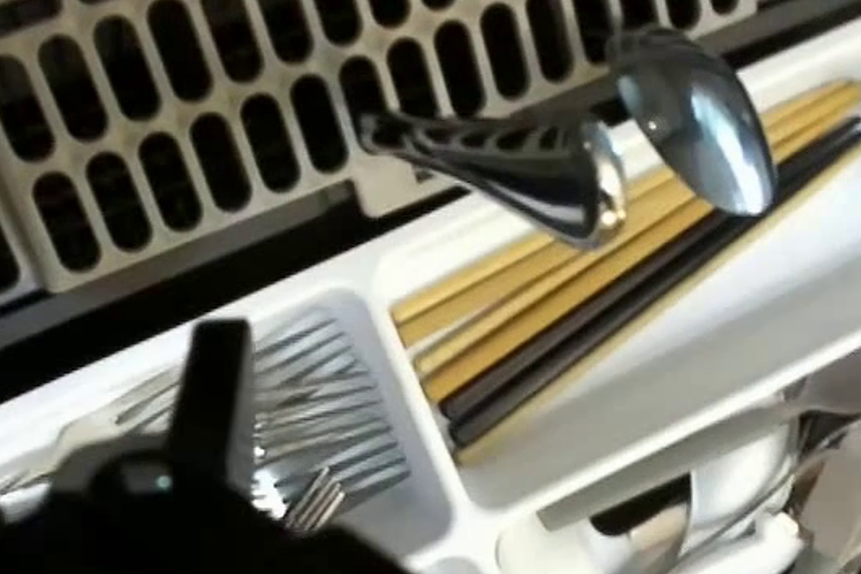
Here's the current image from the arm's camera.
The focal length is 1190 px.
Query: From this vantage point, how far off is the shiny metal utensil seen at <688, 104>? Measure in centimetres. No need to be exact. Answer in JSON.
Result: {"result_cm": 25}
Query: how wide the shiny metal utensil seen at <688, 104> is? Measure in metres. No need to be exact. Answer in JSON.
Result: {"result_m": 0.02}
